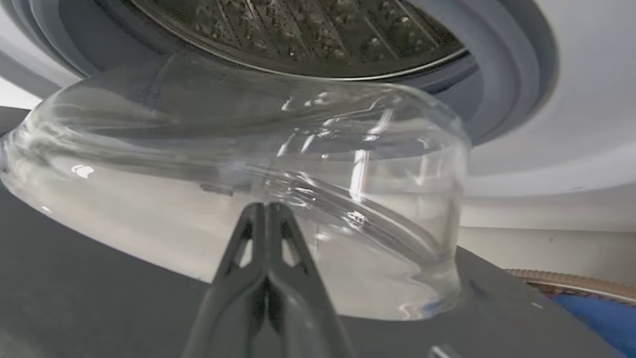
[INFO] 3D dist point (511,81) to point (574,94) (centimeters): 3.0
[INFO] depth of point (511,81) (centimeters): 21.5
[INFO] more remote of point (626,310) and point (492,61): point (626,310)
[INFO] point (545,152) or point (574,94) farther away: point (545,152)
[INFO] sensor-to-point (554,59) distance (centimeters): 19.0
